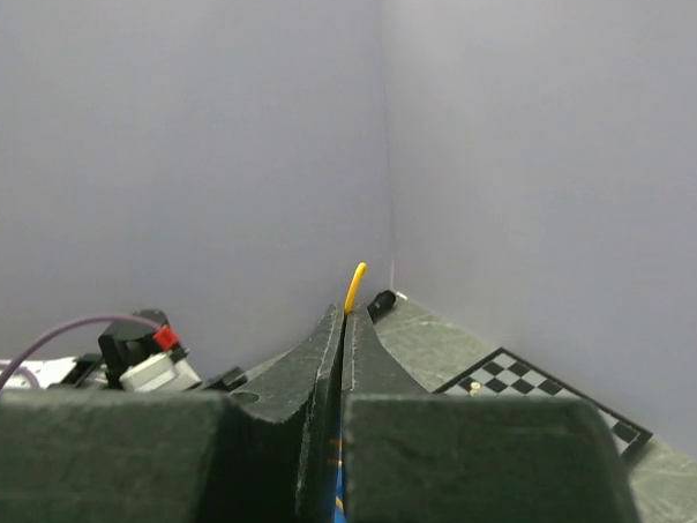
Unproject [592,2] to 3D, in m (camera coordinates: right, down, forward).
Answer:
(0.345, -0.366, 0.620)

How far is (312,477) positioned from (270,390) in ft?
0.069

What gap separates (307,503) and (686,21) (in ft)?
2.359

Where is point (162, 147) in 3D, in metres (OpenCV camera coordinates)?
(-0.325, -0.200, 0.797)

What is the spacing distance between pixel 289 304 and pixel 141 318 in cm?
59.4

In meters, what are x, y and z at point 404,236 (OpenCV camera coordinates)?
(0.144, -0.065, 1.162)

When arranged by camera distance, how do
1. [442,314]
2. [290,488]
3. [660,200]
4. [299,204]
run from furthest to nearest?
[442,314]
[299,204]
[660,200]
[290,488]

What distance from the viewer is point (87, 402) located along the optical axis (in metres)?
0.034

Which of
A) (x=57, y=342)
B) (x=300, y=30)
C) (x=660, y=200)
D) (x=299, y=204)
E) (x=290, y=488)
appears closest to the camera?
(x=290, y=488)

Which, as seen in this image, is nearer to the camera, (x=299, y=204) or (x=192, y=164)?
(x=192, y=164)

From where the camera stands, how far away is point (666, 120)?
1.954 feet

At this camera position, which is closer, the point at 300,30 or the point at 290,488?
the point at 290,488

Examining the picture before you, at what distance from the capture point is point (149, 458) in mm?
31

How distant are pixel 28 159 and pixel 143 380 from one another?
0.493 m

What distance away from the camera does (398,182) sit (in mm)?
1114

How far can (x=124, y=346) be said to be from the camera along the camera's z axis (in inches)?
18.14

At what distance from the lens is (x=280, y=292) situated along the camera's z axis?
1.049 meters

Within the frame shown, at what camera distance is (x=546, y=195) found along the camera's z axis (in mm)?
787

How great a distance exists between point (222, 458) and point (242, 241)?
94.0cm

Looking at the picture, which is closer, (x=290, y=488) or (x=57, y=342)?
(x=290, y=488)

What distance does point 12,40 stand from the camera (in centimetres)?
64.1

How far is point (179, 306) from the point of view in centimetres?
91.0

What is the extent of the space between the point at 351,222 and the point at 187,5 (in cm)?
56.0
